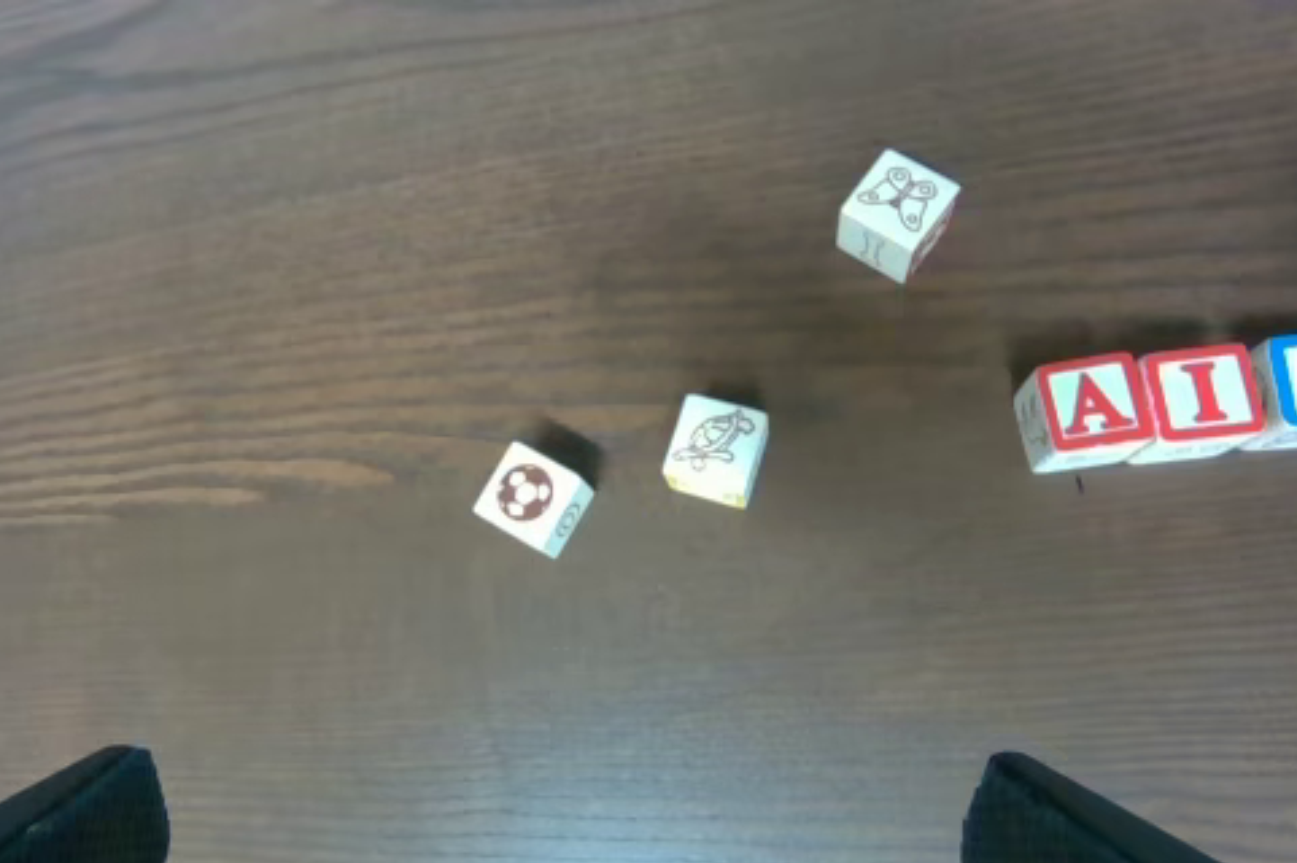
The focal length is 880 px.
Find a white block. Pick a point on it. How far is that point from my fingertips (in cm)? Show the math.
Where the fingertips would meet: at (548, 796), depth ≈ 9.5 cm
White block: at (535, 500), depth ≈ 31.5 cm
Forward = object depth − fingertip depth = 31.5 − 9.5 = 22.0 cm
Right of the fingertips ≈ -0.7 cm
Down from the fingertips ≈ -2.9 cm
Total distance = √(forward² + right² + down²) = √(22.0² + (-0.7)² + (-2.9)²) = 22.2 cm
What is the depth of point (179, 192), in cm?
42.7
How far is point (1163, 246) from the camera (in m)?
0.311
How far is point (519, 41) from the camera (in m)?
0.397
